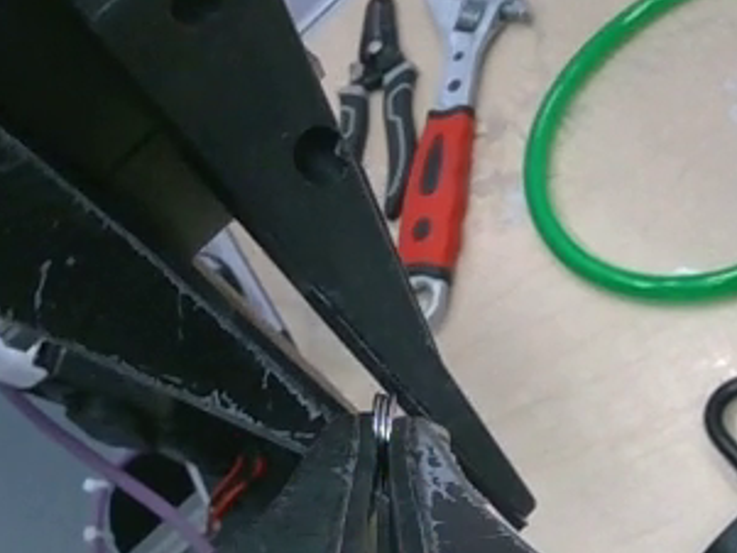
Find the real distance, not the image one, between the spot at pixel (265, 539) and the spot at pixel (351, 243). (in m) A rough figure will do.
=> 0.07 m
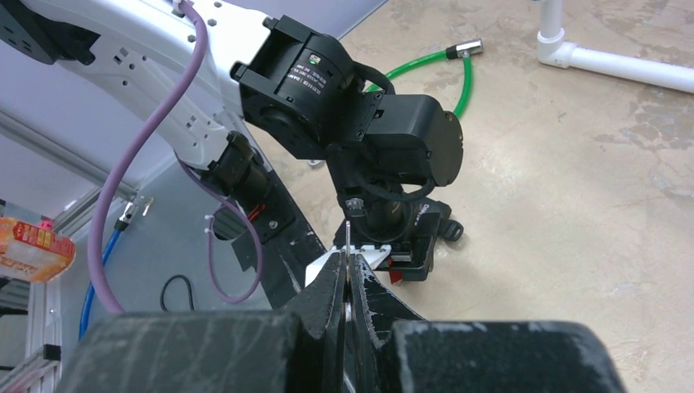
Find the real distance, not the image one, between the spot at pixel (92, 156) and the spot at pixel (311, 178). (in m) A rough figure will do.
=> 0.47 m
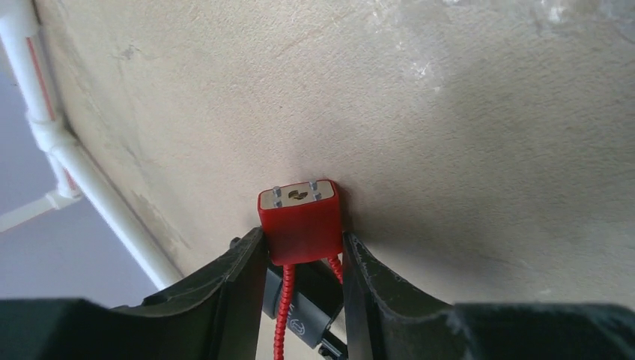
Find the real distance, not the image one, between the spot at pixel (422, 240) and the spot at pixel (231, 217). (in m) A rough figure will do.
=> 0.15 m
